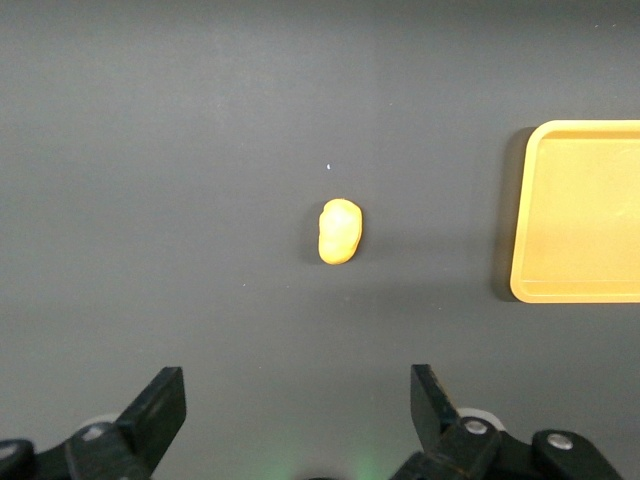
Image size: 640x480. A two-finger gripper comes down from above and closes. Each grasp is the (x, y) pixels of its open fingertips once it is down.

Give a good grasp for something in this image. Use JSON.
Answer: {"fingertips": [[312, 230], [367, 231]]}

